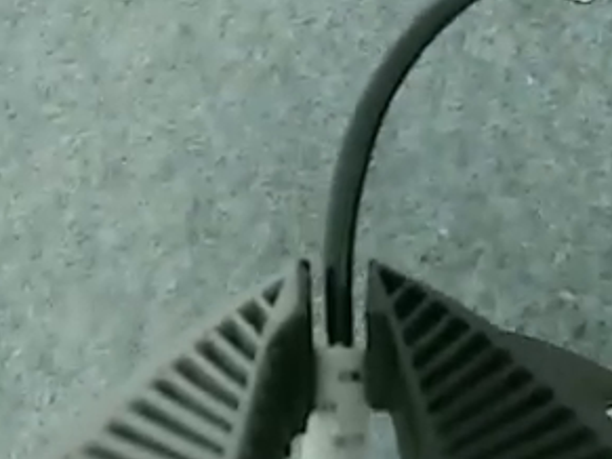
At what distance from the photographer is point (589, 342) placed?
299 millimetres

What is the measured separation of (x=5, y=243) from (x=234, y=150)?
0.09 meters

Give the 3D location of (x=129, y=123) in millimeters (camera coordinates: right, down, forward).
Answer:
(-63, -38, 350)

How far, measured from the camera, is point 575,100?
0.31m

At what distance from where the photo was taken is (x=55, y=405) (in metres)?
0.34

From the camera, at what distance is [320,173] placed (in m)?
0.33

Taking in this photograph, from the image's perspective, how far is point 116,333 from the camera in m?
0.34

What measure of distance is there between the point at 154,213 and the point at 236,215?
30 mm

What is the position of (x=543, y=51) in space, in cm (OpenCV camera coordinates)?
(8.1, -6.1, 31.9)

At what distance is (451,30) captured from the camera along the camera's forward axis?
1.075 ft

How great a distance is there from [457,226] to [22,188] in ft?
0.51

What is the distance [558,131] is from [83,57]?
17.6cm

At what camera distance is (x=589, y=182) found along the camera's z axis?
30.8cm

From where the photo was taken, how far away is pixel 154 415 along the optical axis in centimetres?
10.0

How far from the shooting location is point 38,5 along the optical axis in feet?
1.21

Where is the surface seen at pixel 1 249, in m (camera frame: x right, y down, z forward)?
(-0.106, 0.006, 0.353)

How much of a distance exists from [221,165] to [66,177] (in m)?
0.06
